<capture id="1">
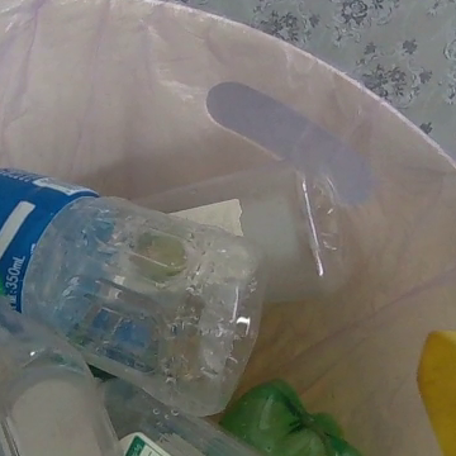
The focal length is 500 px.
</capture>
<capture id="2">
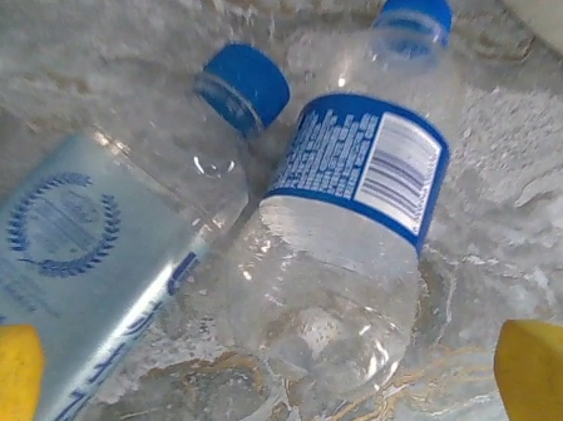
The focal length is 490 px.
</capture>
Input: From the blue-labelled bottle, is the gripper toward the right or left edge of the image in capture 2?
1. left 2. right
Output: 2.
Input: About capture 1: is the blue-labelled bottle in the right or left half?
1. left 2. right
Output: 1.
